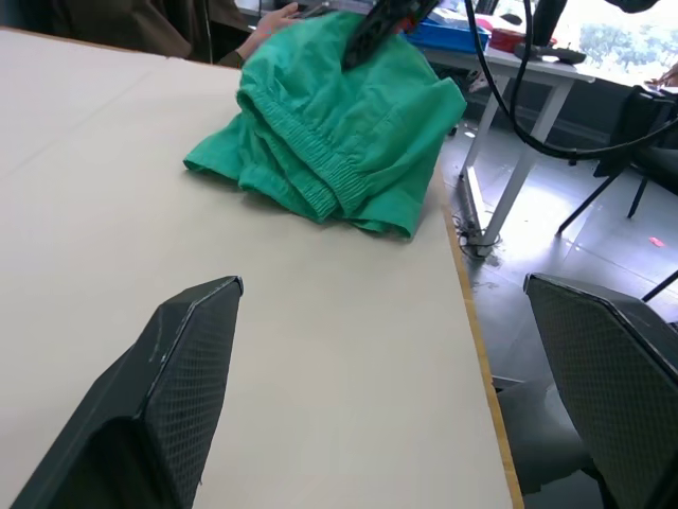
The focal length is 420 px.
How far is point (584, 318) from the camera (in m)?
0.079
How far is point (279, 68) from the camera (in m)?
0.373
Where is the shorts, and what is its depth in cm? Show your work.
Location: (340, 117)
Edge pixels: (242, 79), (435, 160)
Size in pixels = sqrt((435 - 242)^2 + (160 - 79)^2) = 209 px
True size ≈ 18.4 cm
Depth = focal length * true size / size in pixels = 420 * 18.4 / 209 = 37.0 cm
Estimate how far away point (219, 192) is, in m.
0.366
